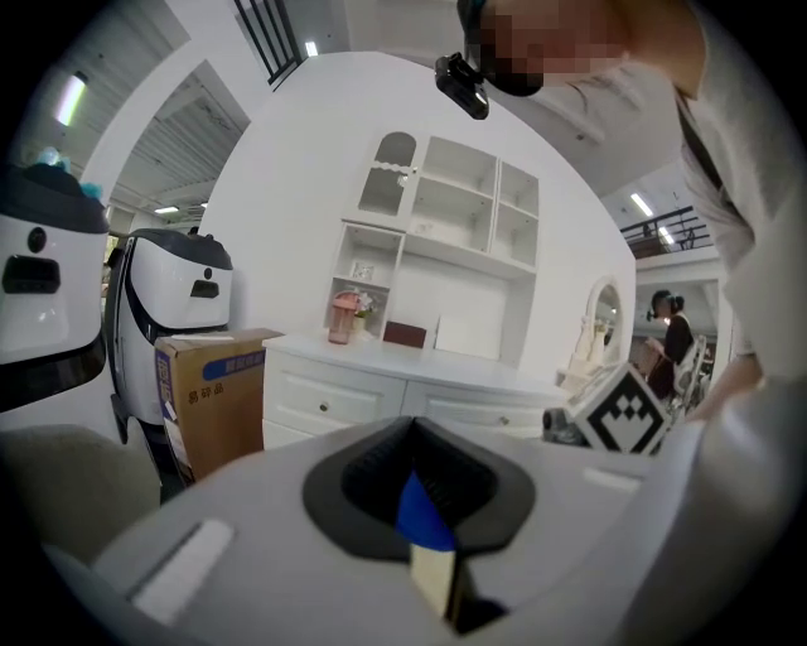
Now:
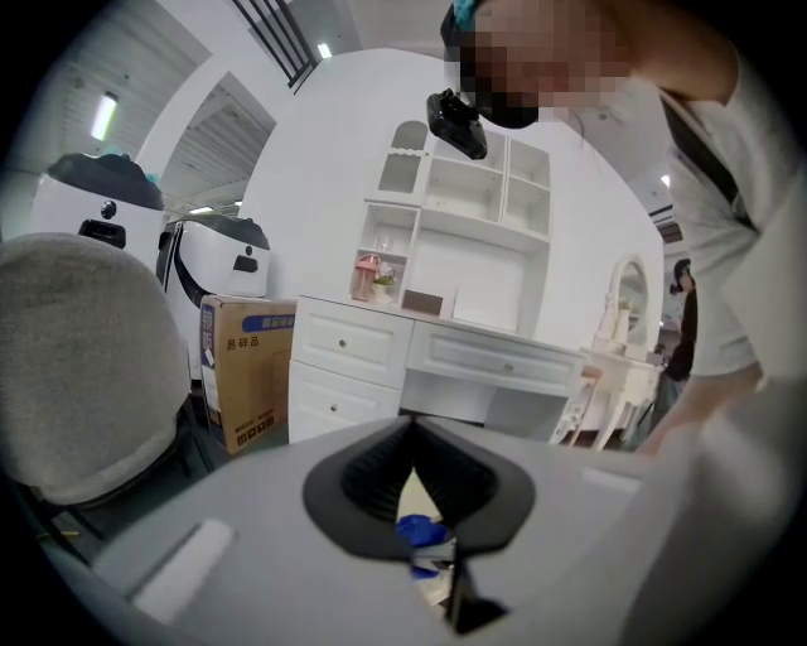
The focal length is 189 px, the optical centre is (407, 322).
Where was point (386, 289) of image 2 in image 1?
[366, 323]
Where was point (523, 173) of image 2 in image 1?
[511, 197]
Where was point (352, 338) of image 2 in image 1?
[335, 401]
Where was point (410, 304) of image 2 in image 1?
[392, 337]
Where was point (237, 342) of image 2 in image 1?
[199, 393]
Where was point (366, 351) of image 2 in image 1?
[351, 414]
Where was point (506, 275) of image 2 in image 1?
[489, 303]
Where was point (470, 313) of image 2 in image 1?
[453, 342]
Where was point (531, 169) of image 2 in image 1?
[518, 192]
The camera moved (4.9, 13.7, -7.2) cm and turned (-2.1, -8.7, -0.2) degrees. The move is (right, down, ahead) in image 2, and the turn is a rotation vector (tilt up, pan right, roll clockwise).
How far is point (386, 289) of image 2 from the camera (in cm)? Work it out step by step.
Same point in image 1: (366, 323)
Lens distortion: small
Without the rotation = (366, 323) rotated by (2.1, 8.7, 0.2) degrees = (395, 316)
Disparity in y = 316 - 289 = 27 px
Pixels from centre = 316 - 322 = -6 px
Depth = (focal length * move down - pixels from centre * move ahead) / disparity = (189 * 13.7 - (-6) * (-7.2)) / 27 = (2589.3 - 43.2) / 27 = 2546.1 / 27 = 94.3 cm
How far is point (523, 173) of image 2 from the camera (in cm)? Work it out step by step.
Same point in image 1: (511, 197)
Lens distortion: too large to triangulate
Depth ≈ 101.1 cm
